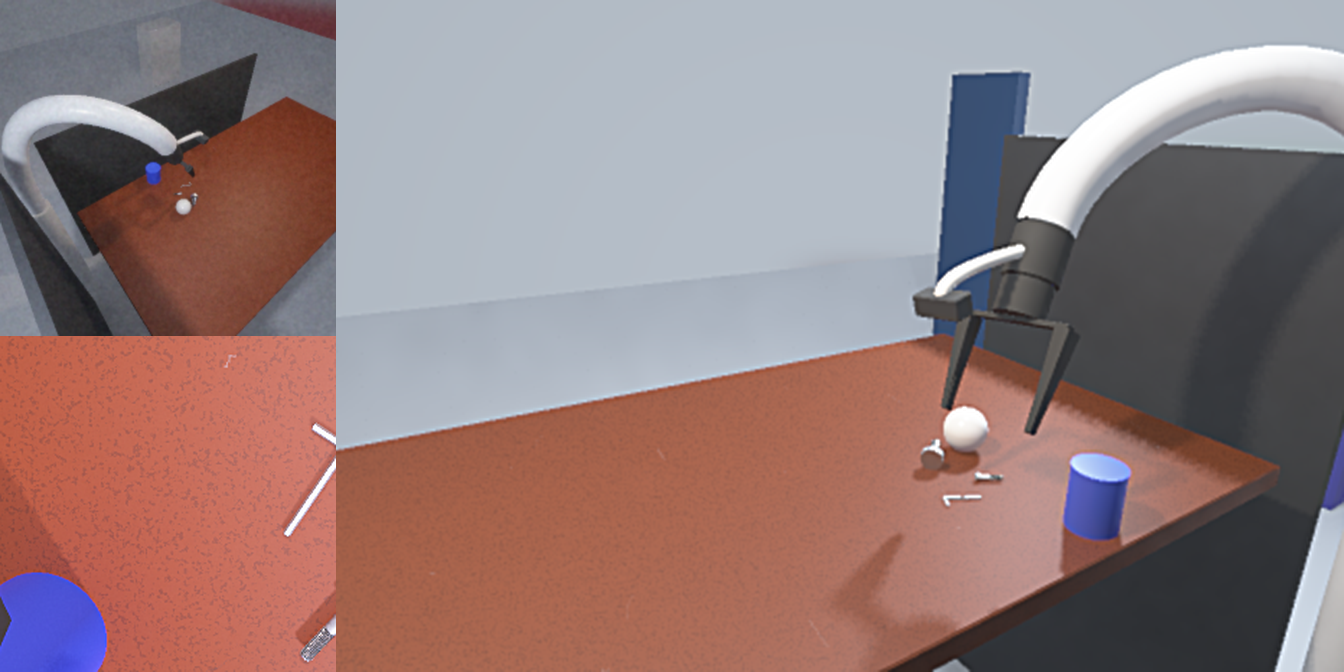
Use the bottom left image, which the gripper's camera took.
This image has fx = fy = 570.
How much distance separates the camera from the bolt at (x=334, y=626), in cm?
22.3 cm from the camera.
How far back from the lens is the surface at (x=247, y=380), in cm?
Maybe 21.7 cm.
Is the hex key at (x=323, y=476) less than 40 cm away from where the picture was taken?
yes
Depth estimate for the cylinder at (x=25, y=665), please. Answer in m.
I'd estimate 0.208 m.
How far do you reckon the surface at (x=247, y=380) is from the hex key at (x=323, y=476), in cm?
roughly 4.8 cm
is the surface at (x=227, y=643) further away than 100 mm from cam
yes
